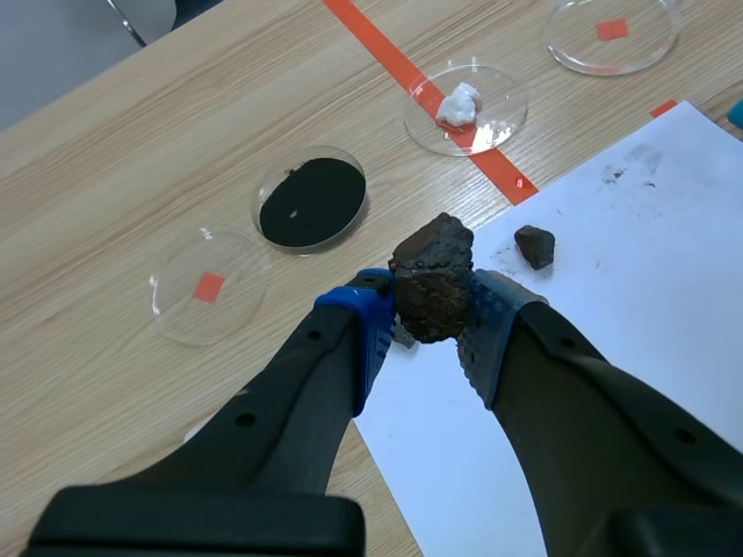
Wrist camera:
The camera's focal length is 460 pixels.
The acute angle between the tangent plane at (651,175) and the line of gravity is 89°.
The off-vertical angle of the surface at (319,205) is 88°.
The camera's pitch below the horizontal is 62°.
